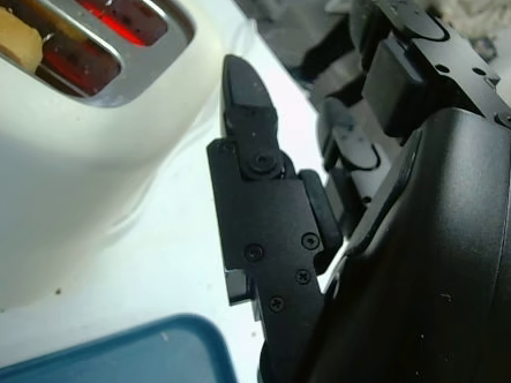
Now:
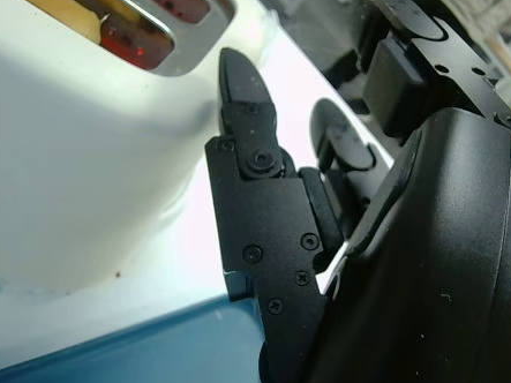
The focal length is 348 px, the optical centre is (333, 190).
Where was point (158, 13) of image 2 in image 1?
[107, 34]
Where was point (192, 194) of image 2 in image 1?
[146, 208]
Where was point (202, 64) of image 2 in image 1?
[150, 89]
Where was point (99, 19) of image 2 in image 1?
[42, 37]
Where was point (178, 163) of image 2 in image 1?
[115, 192]
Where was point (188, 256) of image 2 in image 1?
[138, 272]
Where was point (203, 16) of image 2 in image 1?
[159, 37]
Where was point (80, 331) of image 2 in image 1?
[11, 352]
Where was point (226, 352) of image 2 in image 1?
[171, 375]
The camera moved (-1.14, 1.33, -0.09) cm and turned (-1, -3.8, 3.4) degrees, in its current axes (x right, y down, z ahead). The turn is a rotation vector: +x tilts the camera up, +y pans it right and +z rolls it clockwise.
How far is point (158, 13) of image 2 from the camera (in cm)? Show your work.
Match in image 1: (107, 34)
Lens distortion: small
With the camera's turn undone = (107, 34) rotated by (1, 3.8, -3.4) degrees = (128, 46)
Disparity in y = 46 - 13 = 33 px
Pixels from centre = 46 - 190 = -144 px
Depth = (focal length * move down - pixels from centre * move ahead) / disparity = (348 * 1.33 - (-144) * (-0.09)) / 33 = (462.84 - 12.96) / 33 = 449.88 / 33 = 13.6 cm
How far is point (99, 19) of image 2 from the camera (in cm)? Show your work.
Match in image 1: (42, 37)
Lens distortion: small
With the camera's turn undone = (42, 37) rotated by (1, 3.8, -3.4) degrees = (69, 54)
Disparity in y = 54 - 19 = 35 px
Pixels from centre = 54 - 190 = -136 px
Depth = (focal length * move down - pixels from centre * move ahead) / disparity = (348 * 1.33 - (-136) * (-0.09)) / 35 = (462.84 - 12.24) / 35 = 450.6 / 35 = 12.9 cm
